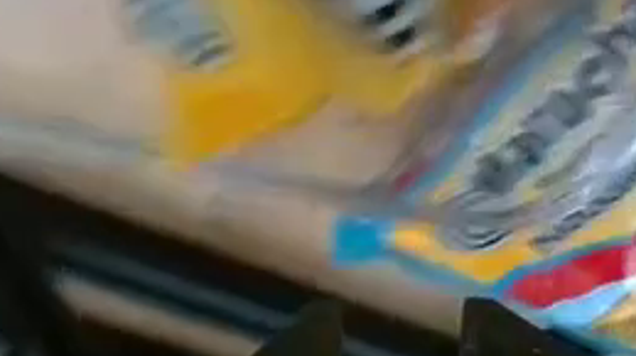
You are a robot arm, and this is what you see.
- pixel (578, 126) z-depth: 198 millimetres
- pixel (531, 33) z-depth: 195 millimetres
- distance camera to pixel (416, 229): 224 millimetres
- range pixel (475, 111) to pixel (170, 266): 122 millimetres
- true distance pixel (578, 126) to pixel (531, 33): 26 millimetres
